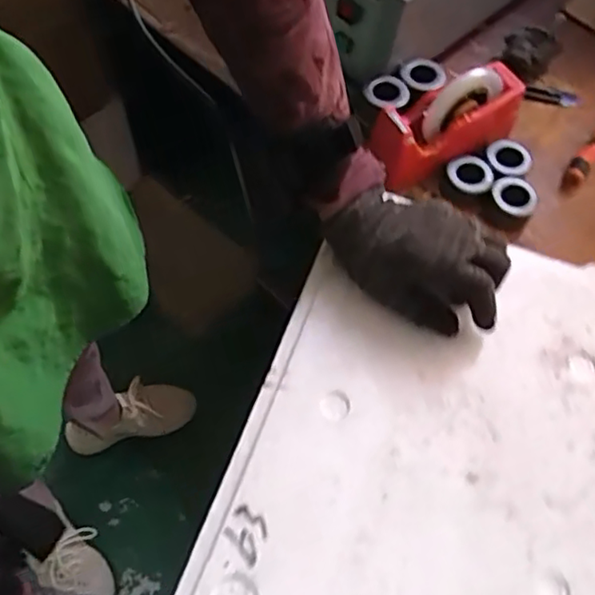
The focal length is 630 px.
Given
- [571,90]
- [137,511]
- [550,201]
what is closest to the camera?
[550,201]

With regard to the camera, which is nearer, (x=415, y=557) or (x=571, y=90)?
(x=415, y=557)

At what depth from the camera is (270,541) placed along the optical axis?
1.261 ft

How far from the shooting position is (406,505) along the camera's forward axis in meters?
0.404

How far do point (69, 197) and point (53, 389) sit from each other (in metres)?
0.272

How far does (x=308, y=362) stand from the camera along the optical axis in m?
0.445

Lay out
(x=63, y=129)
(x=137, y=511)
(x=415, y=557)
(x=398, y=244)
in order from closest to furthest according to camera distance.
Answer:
(x=415, y=557)
(x=398, y=244)
(x=63, y=129)
(x=137, y=511)

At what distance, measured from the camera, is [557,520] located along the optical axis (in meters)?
0.404

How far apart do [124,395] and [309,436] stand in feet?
2.829

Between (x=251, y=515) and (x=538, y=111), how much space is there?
753mm

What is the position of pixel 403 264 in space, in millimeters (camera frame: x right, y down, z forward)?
(73, -23, 433)

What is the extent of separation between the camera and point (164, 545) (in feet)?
3.935

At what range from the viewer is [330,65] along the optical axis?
1.355 feet

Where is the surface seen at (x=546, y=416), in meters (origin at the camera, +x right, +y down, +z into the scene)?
(0.177, 0.084, 0.443)

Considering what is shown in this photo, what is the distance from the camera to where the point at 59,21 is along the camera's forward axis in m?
1.142

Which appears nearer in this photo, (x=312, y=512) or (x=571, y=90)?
(x=312, y=512)

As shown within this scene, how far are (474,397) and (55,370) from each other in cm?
57.0

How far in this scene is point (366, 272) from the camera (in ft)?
1.495

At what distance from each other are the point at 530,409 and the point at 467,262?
0.115 m

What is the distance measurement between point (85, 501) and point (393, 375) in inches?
37.14

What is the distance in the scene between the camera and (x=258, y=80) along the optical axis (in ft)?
1.326

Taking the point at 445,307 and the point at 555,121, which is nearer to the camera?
the point at 445,307

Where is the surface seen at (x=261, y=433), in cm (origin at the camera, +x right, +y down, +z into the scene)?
(-2.4, 9.1, 41.8)
